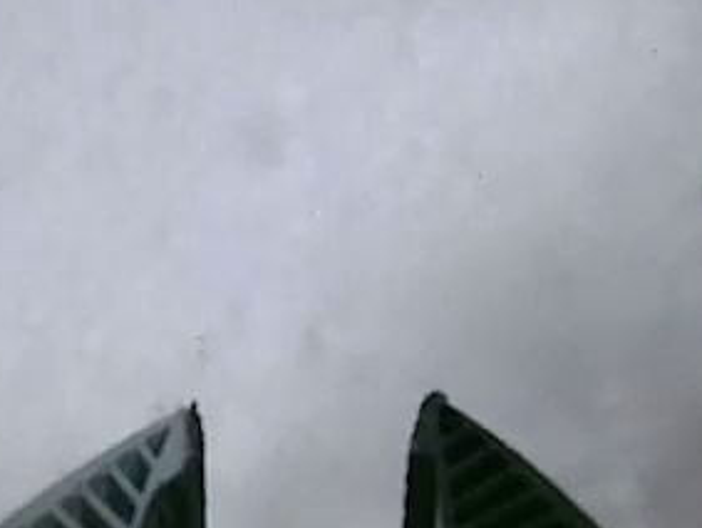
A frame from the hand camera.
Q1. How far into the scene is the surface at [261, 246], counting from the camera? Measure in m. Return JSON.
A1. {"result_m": 0.208}

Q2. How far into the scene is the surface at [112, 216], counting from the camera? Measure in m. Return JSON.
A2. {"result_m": 0.222}

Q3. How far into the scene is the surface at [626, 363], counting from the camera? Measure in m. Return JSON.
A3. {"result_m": 0.177}

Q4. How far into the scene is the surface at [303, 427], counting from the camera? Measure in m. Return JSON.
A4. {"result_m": 0.188}

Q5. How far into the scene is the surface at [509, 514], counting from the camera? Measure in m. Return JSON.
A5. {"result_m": 0.112}

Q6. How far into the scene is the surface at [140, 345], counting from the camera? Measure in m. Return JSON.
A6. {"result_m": 0.205}

